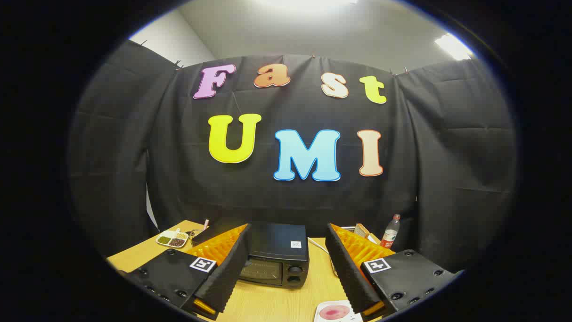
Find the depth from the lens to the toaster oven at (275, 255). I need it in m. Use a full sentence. Relative to the camera, the toaster oven at (275, 255) sits at a depth of 0.290 metres.
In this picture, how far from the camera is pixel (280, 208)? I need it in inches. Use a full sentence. The z-distance from the camera to pixel (280, 208) is 28.7 inches.
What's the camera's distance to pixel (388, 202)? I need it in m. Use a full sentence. Pixel (388, 202) lies at roughly 0.689 metres from the camera.
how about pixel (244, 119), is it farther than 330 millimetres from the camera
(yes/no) Yes.
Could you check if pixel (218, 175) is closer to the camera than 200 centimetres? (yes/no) Yes.
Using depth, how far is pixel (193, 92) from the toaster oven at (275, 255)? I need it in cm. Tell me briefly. Straight-line distance, pixel (193, 92) to the toaster oven at (275, 255): 110.2 centimetres.
